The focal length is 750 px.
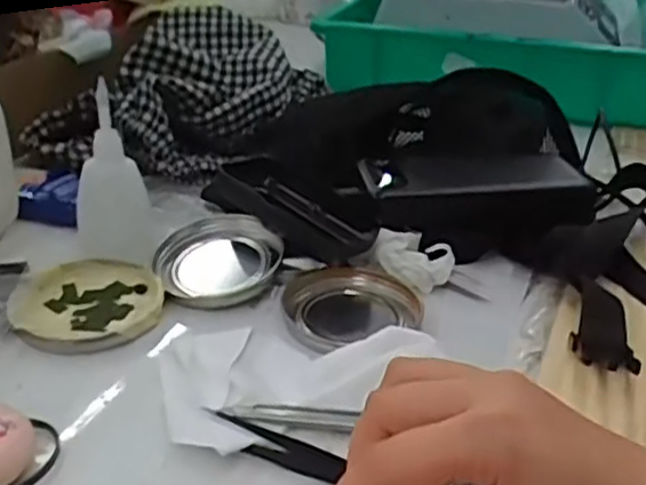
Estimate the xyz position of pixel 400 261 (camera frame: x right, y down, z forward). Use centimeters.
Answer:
(4.7, 1.2, 45.6)

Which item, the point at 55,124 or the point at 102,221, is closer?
the point at 102,221

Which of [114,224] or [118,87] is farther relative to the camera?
[118,87]

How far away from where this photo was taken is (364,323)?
43.6cm

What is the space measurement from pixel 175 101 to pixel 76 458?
0.30 m

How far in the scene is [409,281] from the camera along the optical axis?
45.0cm

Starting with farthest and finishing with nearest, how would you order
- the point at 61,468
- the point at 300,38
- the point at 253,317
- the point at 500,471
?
the point at 300,38 > the point at 253,317 > the point at 61,468 > the point at 500,471

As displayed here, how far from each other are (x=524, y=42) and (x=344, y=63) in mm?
190

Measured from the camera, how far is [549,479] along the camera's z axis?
23.1 centimetres

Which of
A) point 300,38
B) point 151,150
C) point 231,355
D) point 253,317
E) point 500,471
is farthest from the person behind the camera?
point 300,38

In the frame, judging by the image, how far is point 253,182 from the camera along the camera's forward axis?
1.677 ft

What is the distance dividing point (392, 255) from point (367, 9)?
16.41 inches

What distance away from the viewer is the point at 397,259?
457mm

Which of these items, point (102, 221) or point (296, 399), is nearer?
point (296, 399)

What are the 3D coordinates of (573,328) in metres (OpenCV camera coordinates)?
(0.137, 0.047, 0.408)

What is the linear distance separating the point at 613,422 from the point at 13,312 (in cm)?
31.2

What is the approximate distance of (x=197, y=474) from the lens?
314 millimetres

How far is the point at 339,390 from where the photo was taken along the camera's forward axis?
1.168 ft

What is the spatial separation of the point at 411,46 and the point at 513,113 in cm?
18.6

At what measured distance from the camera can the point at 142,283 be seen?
441mm

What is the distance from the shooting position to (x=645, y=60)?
681mm

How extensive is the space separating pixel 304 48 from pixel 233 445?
79.3cm

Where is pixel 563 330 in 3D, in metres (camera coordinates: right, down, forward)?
(0.132, 0.048, 0.409)
